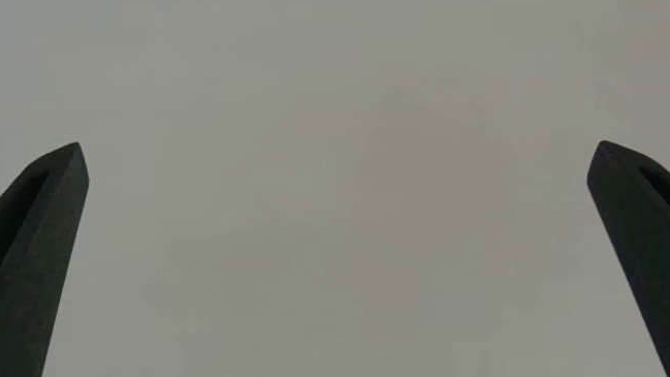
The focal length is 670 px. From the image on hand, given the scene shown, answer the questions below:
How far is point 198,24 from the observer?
1.260ft

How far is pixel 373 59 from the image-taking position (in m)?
0.347

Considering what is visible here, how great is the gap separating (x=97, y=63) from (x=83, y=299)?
0.538 feet

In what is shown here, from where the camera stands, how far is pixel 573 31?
1.150ft

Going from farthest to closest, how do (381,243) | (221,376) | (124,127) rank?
(124,127) → (381,243) → (221,376)

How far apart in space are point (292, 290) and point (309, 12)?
0.642ft

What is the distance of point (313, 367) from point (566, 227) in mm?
110

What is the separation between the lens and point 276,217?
0.272m

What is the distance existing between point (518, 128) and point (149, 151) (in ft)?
0.550

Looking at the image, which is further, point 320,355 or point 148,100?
point 148,100

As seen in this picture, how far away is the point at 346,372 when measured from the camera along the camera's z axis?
0.729 feet

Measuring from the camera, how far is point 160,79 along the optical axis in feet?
1.137

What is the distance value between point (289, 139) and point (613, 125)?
14.2cm

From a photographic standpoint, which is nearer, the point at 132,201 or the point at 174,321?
the point at 174,321

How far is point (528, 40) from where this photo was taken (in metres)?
0.348

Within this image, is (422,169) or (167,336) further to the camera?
(422,169)

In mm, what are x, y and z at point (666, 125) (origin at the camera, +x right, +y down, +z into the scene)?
(141, -27, 296)

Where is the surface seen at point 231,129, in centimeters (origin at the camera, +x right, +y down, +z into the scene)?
(-4.9, -2.8, 31.3)

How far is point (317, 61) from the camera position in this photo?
34.9 centimetres

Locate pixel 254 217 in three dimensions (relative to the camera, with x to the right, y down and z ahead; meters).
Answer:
(-0.034, 0.012, 0.273)

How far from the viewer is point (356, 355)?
226 millimetres

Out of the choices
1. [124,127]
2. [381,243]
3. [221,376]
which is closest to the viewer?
[221,376]

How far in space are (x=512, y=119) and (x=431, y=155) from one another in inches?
1.71
